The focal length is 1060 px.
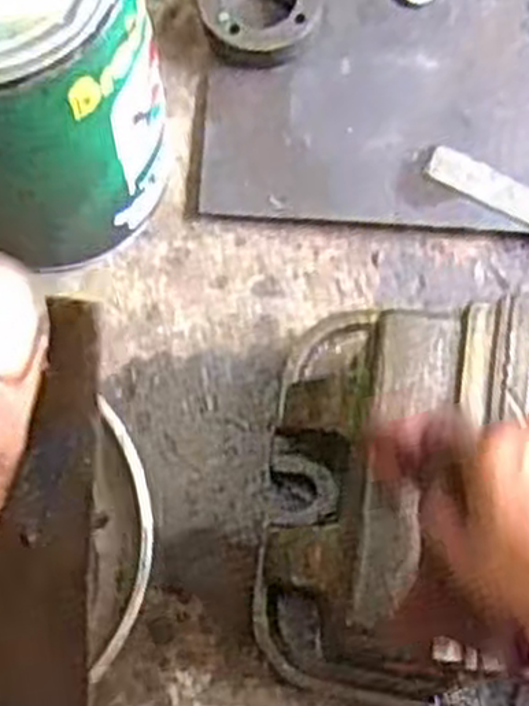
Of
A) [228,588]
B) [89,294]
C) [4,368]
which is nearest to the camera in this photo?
[4,368]

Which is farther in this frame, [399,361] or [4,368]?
[399,361]

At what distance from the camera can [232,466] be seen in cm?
70.0

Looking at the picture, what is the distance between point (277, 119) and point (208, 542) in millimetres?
298

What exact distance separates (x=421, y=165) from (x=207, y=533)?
291 millimetres

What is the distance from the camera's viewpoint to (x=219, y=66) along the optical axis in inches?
30.99

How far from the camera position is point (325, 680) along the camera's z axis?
62.0cm

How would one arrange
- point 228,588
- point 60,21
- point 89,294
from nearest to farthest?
point 60,21 → point 228,588 → point 89,294

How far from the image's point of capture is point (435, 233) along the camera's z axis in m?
0.755

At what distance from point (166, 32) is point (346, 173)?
17.2 cm

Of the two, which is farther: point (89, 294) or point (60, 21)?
point (89, 294)

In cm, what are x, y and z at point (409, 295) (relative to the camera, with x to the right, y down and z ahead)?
(9.9, -3.8, 73.7)

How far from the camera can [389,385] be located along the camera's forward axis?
1.886ft

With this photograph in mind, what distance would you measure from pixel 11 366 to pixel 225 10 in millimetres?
688

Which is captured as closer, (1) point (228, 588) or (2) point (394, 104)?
(1) point (228, 588)

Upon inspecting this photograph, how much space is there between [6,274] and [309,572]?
47.2cm

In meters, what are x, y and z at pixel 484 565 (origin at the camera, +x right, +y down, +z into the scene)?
(0.090, 0.086, 0.423)

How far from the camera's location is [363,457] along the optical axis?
0.566 metres

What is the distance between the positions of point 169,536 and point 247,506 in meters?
0.054

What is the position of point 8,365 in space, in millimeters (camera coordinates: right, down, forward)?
(-33, 2, 140)

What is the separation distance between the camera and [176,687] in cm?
64.9

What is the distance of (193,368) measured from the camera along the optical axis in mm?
723

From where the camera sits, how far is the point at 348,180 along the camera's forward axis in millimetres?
756
